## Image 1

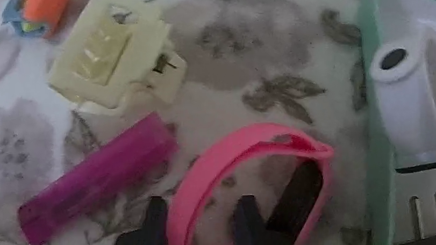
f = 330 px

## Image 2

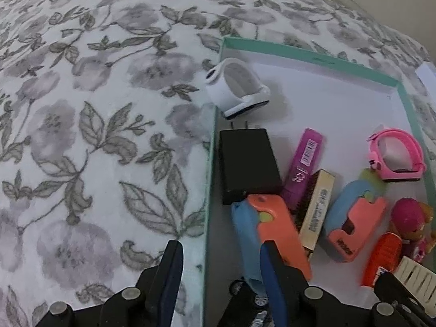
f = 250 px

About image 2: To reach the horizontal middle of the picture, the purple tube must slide left.
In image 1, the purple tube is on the left.
